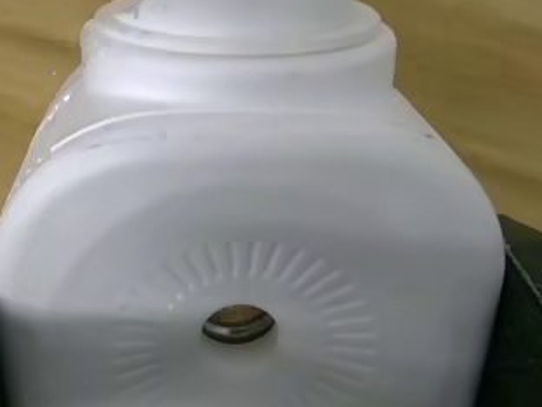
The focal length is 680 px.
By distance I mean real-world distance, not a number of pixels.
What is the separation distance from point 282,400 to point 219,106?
34mm

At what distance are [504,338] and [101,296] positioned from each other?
4.5 cm

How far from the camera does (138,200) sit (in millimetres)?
65

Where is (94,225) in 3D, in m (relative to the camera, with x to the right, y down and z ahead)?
(-0.017, 0.002, 0.065)

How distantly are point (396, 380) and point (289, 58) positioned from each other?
3.8 cm

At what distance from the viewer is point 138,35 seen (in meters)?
0.07

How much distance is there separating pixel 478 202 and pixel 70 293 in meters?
0.04

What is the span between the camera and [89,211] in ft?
0.21

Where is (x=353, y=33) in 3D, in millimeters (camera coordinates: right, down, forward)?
(9, -18, 73)

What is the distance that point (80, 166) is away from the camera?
6.5 cm

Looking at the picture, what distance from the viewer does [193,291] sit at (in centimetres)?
7.1

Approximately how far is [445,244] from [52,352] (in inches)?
1.67

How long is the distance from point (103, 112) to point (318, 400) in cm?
4.0

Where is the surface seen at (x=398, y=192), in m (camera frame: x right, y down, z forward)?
(0.012, -0.001, 0.070)

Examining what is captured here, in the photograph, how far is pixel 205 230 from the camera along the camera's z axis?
68 millimetres

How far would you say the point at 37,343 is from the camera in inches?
2.77

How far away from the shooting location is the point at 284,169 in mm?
67

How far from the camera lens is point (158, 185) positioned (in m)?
0.07
